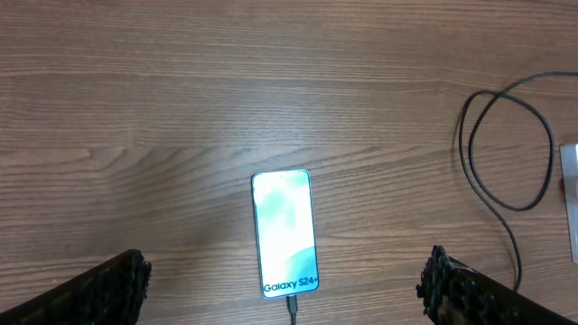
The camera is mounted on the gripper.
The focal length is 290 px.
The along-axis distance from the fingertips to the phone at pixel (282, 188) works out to 0.254 metres.
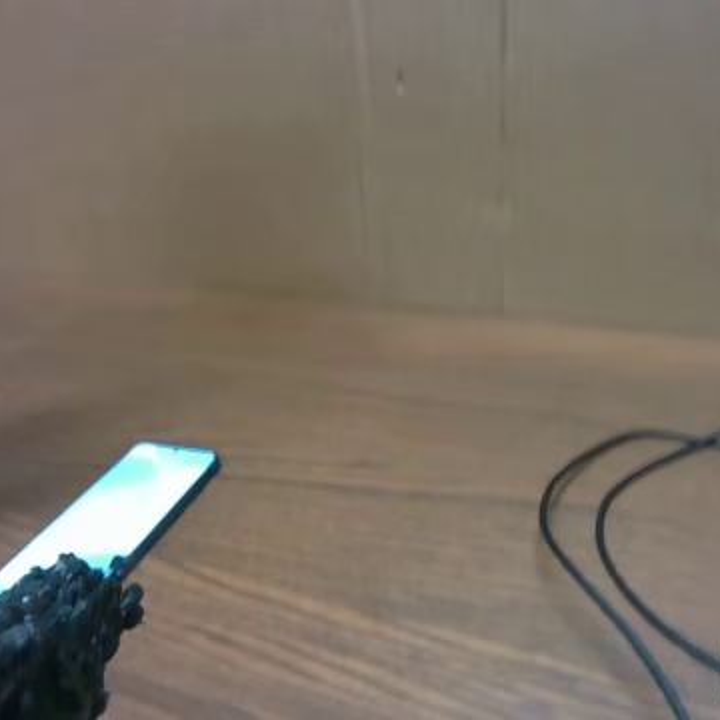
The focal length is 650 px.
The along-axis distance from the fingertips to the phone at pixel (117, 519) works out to 0.267 metres.
